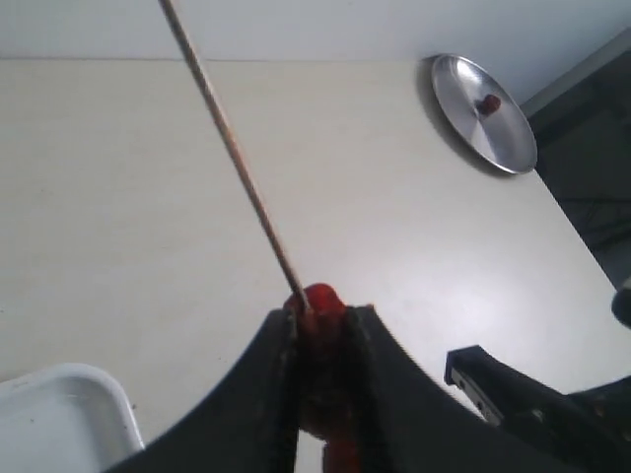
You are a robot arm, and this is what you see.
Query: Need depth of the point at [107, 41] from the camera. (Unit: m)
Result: The point at [107, 41] sits about 0.356 meters away.
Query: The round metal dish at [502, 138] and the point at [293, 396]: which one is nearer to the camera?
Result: The nearer one is the point at [293, 396].
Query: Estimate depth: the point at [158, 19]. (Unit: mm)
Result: Its depth is about 358 millimeters.
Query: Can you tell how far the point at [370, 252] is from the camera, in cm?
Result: Approximately 42.7 centimeters.
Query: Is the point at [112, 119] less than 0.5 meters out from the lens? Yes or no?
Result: yes
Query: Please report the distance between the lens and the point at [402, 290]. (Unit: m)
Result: Around 0.427 meters.
